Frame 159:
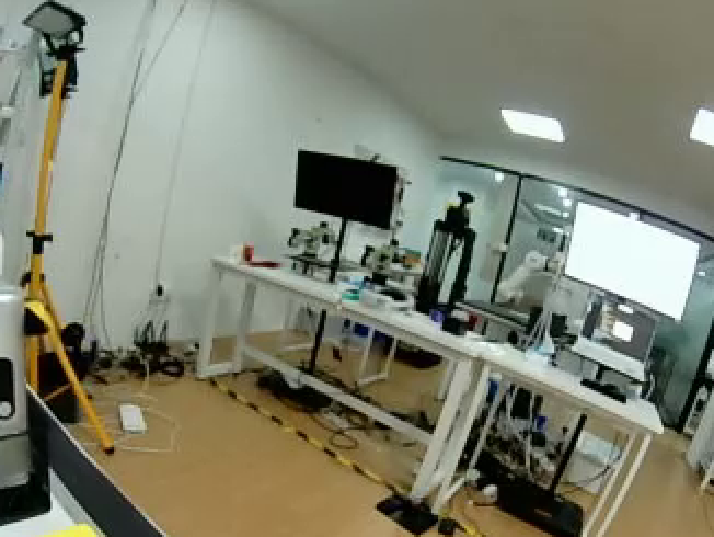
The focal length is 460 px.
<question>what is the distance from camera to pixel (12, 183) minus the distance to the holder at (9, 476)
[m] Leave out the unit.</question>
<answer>1.57</answer>
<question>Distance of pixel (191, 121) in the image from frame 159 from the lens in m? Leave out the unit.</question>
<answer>2.88</answer>
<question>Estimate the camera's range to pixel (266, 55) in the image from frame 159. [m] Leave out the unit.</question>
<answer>3.32</answer>
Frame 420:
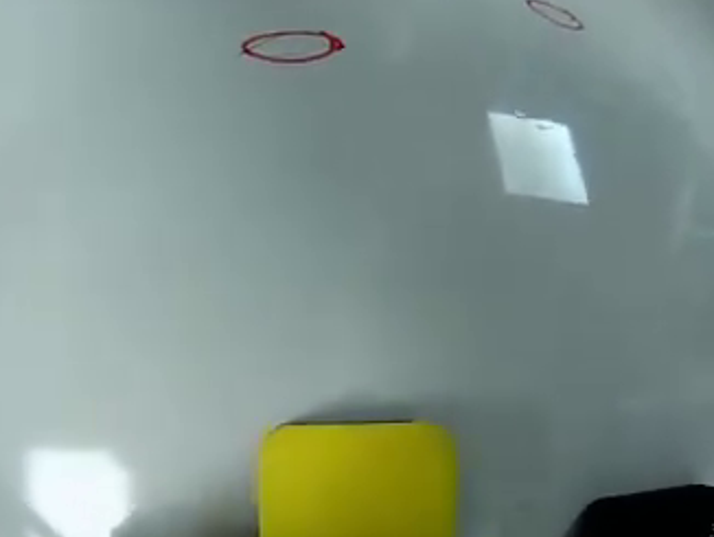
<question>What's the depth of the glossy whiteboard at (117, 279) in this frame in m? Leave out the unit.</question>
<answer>0.13</answer>
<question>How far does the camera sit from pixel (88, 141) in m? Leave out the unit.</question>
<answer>0.15</answer>
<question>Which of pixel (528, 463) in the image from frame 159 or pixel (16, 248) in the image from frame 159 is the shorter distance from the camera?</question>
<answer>pixel (16, 248) in the image from frame 159</answer>
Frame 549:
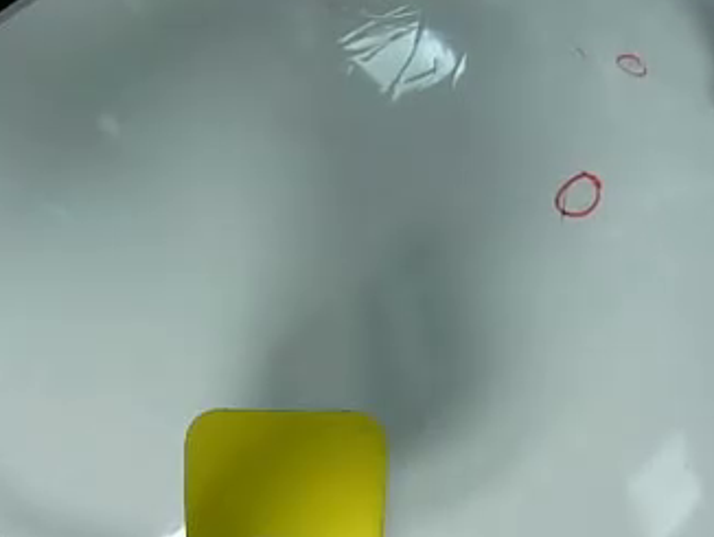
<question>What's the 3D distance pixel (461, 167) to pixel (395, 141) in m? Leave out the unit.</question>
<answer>0.03</answer>
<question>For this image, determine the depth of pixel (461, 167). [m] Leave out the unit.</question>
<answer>0.22</answer>
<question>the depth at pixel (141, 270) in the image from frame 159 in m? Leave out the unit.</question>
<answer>2.73</answer>
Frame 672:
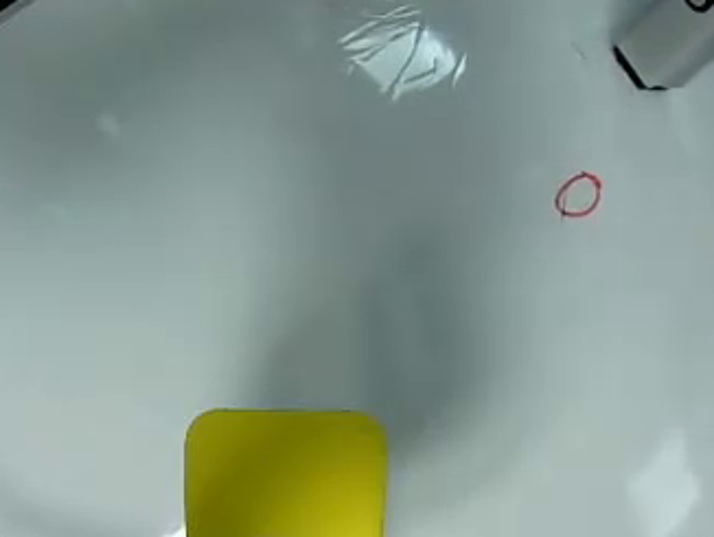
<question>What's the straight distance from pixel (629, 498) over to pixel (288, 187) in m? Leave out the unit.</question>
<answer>0.23</answer>
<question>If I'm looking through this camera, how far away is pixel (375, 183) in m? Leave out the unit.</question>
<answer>0.21</answer>
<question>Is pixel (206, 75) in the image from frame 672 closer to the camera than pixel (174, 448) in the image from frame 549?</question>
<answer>no</answer>
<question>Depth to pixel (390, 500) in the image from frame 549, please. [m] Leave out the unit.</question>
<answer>0.17</answer>
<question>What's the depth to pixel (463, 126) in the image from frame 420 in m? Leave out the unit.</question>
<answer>0.17</answer>
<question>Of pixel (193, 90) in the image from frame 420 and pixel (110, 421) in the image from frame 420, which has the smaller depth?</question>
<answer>pixel (110, 421) in the image from frame 420</answer>
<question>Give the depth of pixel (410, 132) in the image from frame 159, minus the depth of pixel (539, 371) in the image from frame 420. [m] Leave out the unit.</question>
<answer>5.21</answer>
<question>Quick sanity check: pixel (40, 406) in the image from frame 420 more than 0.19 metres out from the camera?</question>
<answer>no</answer>
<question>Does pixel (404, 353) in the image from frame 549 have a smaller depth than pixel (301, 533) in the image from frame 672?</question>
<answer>no</answer>
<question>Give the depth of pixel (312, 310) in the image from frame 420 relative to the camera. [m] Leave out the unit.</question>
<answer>0.14</answer>
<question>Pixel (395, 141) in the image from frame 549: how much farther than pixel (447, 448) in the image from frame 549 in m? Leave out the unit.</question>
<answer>0.03</answer>
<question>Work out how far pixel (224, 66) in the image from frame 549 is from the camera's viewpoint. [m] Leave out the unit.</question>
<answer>0.22</answer>
